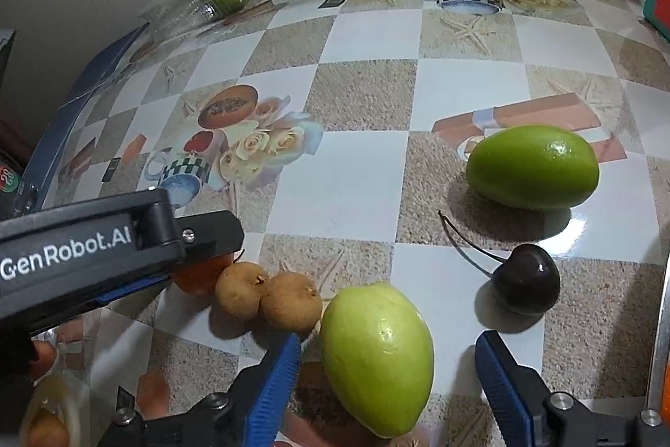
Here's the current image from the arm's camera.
<question>The darker green mango at (532, 174) sits toward which compass direction, west or east, if this photo was taken with the camera level and looking north?</question>
<answer>east</answer>
<question>Scanning this photo from bottom to top, which of the pale green mango at (378, 360) or the darker green mango at (532, 174) do you reach last?</question>
<answer>the darker green mango</answer>
<question>Starting at the middle of the photo, does the path to the darker green mango at (532, 174) head away from or towards the right border?</question>
<answer>towards</answer>
<question>If someone who confuses left with right were asked to point at the object on the left here, which would they point at, the pale green mango at (378, 360) or the dark cherry at (527, 279)?</question>
<answer>the dark cherry</answer>
